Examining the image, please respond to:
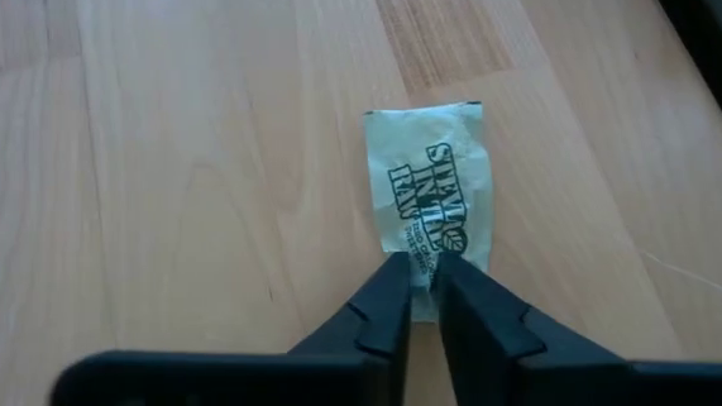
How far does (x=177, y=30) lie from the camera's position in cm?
11.6

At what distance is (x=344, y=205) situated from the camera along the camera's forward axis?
0.340 ft

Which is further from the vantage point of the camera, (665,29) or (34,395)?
(665,29)

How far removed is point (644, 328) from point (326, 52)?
10.8cm

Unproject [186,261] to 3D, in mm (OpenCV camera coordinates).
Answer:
(-42, 14, 100)

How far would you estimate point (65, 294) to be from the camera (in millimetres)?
98

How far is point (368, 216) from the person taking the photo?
101 millimetres

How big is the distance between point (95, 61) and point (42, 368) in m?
0.079

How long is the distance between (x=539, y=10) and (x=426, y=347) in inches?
3.97

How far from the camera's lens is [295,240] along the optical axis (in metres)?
0.101

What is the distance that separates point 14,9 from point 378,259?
0.412 ft

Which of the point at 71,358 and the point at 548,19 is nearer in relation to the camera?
the point at 71,358

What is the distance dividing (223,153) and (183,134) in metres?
0.012

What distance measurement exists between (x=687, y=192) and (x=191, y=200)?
0.129 m

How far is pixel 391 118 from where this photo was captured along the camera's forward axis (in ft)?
0.346

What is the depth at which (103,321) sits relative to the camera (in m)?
0.097

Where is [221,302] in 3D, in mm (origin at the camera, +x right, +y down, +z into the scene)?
(-33, 24, 98)

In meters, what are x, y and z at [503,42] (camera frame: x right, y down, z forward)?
(0.041, -0.046, 0.116)

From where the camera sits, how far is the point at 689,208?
104 mm

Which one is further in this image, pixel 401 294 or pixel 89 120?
pixel 89 120

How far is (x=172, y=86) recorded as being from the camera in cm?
11.2
